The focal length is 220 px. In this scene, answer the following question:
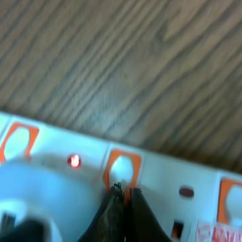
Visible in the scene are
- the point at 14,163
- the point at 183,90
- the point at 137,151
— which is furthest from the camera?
the point at 183,90

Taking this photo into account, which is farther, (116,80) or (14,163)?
(116,80)

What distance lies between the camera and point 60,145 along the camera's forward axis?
10.7 centimetres

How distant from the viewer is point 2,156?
0.11m

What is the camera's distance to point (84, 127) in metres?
0.13

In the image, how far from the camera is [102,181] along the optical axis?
3.99 inches

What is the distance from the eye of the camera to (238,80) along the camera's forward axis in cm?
12.3

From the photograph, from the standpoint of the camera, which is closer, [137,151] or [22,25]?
[137,151]

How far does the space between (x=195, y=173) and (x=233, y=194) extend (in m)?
0.02

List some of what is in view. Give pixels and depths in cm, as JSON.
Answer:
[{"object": "orange-edged switch", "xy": [120, 171], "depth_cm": 10.3}, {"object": "socket", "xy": [171, 171], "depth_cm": 10.2}, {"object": "small red lamp", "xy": [75, 160], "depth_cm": 10.5}]

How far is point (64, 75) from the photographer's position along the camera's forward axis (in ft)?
0.44

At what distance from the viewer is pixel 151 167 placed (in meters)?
0.10

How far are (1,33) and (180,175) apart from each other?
13.8 cm

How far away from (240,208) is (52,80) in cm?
12.1

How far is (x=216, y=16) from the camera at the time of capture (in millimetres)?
127

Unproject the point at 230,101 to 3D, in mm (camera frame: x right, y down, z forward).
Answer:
(63, -11, 123)

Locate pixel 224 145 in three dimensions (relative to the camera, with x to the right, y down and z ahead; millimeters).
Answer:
(59, 14, 121)

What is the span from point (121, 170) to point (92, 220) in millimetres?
32
